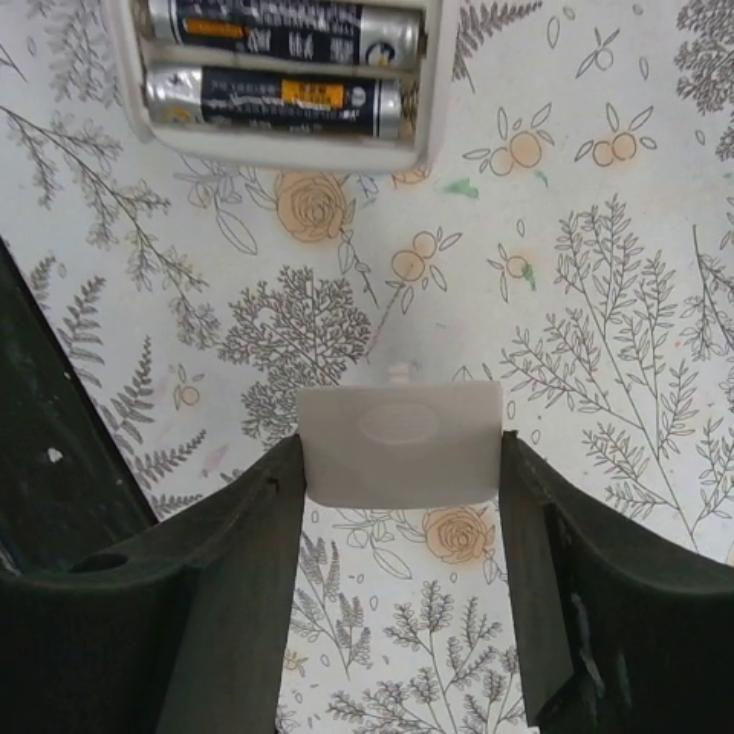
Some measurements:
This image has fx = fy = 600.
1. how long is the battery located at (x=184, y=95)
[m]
0.042
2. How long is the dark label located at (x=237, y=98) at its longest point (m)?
0.028
